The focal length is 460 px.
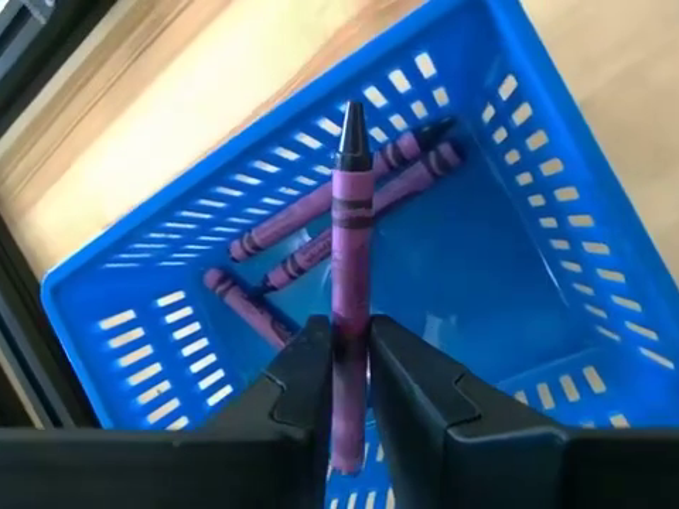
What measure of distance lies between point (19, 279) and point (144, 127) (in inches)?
3.91

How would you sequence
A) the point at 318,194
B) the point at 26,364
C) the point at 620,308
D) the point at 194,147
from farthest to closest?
1. the point at 26,364
2. the point at 194,147
3. the point at 318,194
4. the point at 620,308

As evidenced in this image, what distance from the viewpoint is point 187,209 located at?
133 mm

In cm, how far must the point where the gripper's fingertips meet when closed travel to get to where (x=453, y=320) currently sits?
6.2

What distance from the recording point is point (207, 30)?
0.173 metres

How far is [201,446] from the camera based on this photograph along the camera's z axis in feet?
0.112

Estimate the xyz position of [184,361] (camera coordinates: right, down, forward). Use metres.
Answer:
(-0.059, 0.040, 0.169)

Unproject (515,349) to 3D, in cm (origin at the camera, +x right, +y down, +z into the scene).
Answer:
(5.8, 3.2, 15.5)

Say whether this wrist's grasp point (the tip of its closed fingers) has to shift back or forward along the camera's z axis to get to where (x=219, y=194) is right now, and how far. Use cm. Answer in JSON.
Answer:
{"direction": "forward", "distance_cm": 2.5}

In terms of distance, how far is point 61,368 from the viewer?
7.97 inches

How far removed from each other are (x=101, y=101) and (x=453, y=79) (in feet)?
0.495

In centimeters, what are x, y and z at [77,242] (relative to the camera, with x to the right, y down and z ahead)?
(-12.3, -0.6, 20.6)

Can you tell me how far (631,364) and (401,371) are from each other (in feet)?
0.303

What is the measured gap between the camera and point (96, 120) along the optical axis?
0.634 ft

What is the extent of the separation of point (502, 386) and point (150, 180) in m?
0.158

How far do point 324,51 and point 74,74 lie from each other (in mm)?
116

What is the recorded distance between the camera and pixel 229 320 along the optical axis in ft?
0.598

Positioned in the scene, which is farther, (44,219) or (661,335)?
(44,219)

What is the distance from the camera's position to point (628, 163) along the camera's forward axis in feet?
0.460

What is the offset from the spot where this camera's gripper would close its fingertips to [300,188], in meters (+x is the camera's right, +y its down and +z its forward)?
(-0.017, -0.043, 0.047)

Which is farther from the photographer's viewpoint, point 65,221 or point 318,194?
point 65,221

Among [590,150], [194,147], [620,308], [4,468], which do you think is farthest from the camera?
[194,147]

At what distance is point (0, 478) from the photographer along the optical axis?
0.034 metres

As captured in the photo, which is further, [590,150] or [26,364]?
[26,364]

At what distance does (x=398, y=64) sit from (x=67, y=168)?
167 mm

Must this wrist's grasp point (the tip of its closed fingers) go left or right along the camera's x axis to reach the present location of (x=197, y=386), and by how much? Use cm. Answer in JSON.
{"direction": "left", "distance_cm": 5.7}

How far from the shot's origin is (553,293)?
0.150 metres
